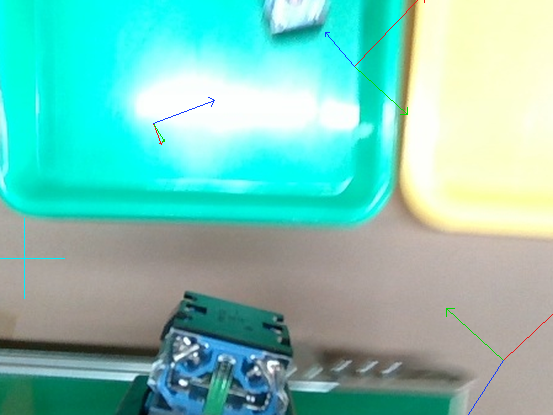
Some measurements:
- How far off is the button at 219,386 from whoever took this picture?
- ~12.6 centimetres.
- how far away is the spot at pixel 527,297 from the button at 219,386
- ~28.7 centimetres.
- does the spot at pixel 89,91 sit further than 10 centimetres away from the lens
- Yes.
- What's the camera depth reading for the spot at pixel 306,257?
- ~32.9 centimetres.
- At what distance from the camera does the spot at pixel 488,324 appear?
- ~33.9 centimetres.
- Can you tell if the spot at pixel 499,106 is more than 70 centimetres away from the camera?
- No.
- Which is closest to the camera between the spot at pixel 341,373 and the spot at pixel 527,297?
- The spot at pixel 341,373.
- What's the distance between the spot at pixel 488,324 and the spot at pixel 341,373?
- ~12.7 centimetres.
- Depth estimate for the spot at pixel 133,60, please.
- ~31.2 centimetres.
